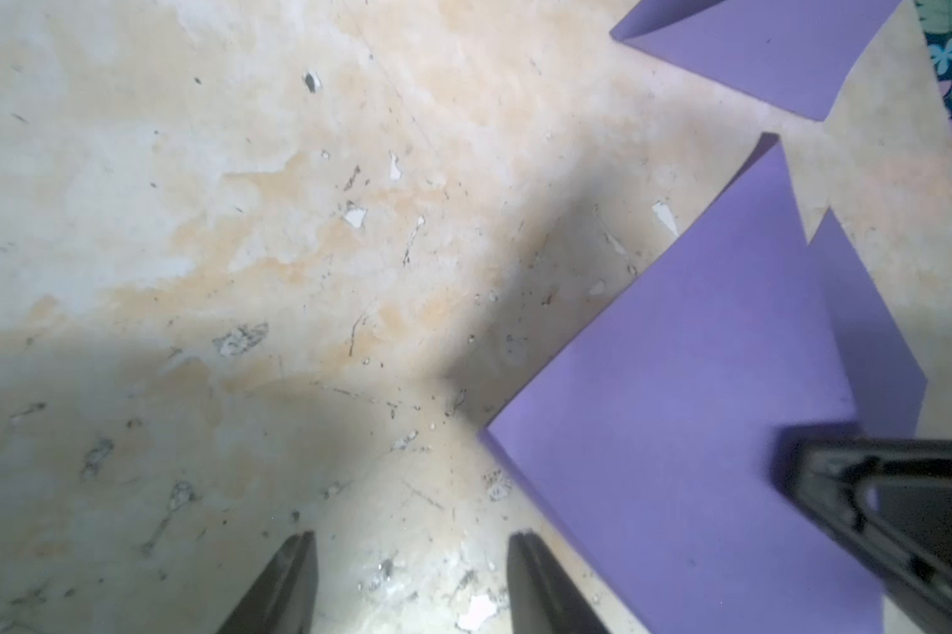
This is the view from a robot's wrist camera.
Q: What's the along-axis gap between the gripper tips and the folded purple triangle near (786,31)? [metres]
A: Approximately 0.209 m
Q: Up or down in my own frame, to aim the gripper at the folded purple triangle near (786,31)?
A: Up
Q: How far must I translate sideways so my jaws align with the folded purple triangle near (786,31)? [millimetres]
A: Right 199 mm
